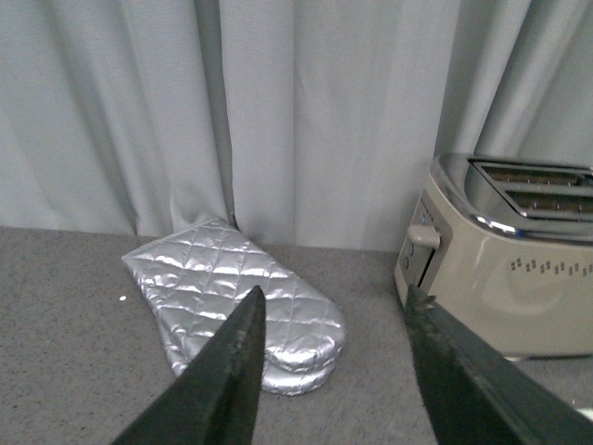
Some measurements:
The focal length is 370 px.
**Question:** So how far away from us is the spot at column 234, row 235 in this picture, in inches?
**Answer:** The spot at column 234, row 235 sits about 20.0 inches away.

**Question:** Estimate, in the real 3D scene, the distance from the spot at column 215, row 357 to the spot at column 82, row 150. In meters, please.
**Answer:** ~0.493 meters

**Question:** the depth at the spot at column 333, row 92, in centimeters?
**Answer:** I'd say 45.0 centimeters.

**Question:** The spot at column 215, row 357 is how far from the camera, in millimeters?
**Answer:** I'd say 72 millimeters.

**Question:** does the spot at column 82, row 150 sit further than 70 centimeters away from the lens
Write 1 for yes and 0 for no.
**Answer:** 0

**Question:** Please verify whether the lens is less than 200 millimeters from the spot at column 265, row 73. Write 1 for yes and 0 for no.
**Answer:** 0

